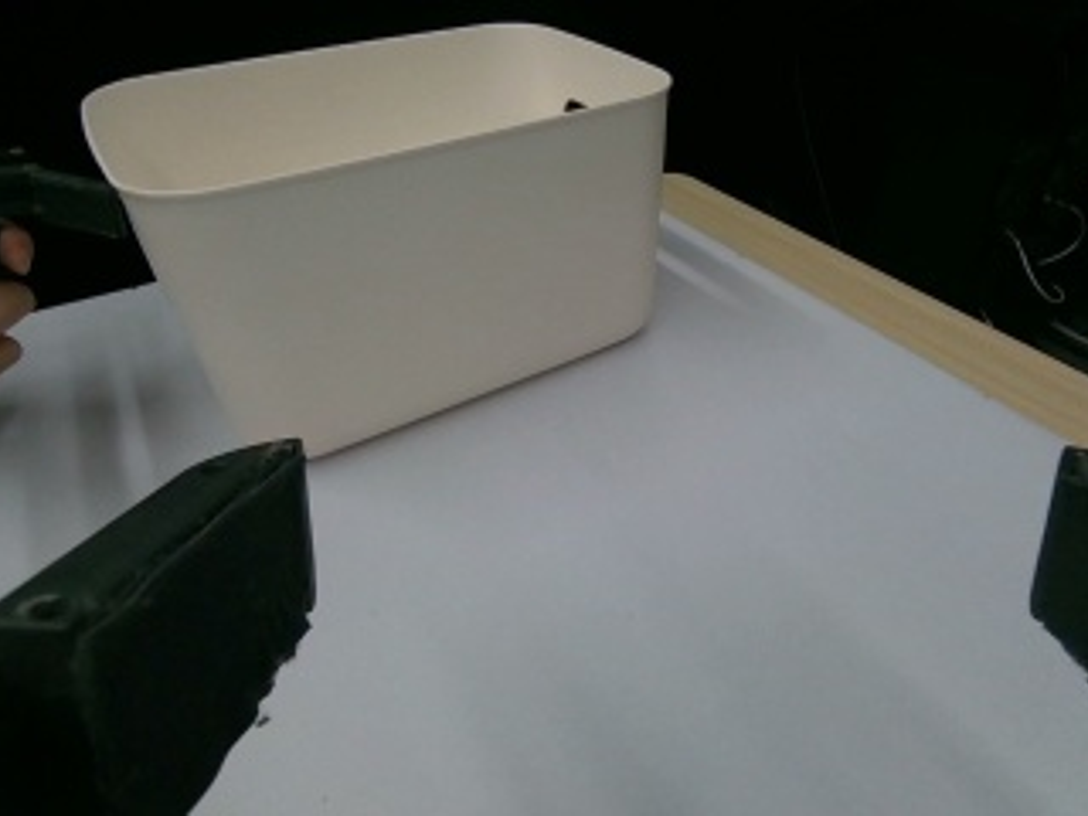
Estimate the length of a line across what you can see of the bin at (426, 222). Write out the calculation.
Actual size ≈ 23.7 cm
Edges: (158, 278), (659, 198)
Apparent size = sqrt((659 - 158)^2 + (278 - 198)^2) = 507 px
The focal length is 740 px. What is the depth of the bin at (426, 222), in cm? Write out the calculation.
Depth = focal length * actual size / apparent size = 740 * 23.7 / 507 = 34.6 cm
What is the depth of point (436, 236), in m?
0.328
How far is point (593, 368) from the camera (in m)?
0.428
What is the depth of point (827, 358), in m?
0.426
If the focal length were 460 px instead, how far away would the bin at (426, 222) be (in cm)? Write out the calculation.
Depth = focal length * actual size / apparent size = 460 * 23.7 / 507 = 21.5 cm
